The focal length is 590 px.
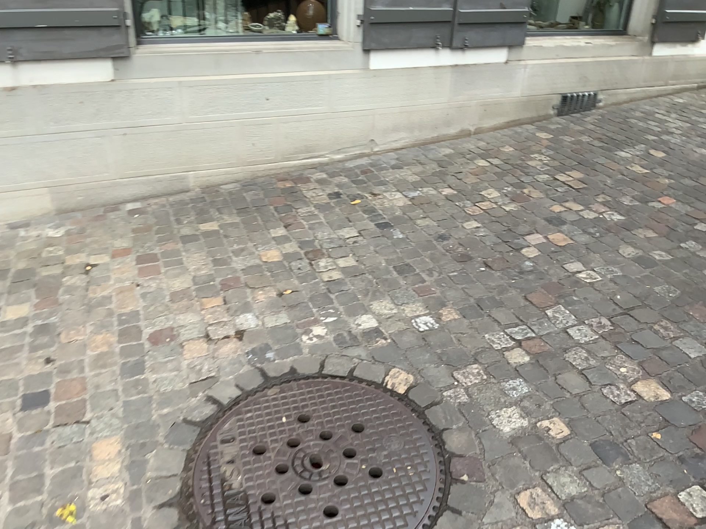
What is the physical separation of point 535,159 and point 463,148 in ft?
1.55

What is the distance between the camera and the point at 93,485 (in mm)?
1610

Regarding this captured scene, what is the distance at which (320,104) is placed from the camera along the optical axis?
11.7ft

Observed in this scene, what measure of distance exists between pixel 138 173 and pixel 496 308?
2.10 metres

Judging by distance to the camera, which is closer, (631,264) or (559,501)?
(559,501)

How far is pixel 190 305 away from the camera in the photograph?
2.38m

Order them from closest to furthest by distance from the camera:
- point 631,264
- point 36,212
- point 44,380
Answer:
1. point 44,380
2. point 631,264
3. point 36,212

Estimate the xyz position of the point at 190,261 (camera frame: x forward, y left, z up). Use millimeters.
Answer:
(2701, 721, 14)

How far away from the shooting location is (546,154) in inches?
150

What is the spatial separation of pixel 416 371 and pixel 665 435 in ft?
2.54

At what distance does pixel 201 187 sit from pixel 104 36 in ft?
3.04

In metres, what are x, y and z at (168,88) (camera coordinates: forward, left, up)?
(3.15, 0.96, 0.95)

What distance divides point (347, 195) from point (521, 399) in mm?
1725

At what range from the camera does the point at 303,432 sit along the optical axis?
1.79m

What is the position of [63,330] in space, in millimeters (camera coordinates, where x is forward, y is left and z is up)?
(2221, 1072, -249)

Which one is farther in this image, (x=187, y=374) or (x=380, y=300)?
(x=380, y=300)

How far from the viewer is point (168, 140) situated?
3266 millimetres

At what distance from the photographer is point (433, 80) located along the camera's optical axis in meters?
3.85

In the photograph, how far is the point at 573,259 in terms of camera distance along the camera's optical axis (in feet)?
8.77

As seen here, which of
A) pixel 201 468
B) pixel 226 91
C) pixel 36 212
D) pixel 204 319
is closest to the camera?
pixel 201 468

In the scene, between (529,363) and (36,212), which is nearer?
(529,363)

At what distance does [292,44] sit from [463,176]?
4.17 feet

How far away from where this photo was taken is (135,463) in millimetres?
1679
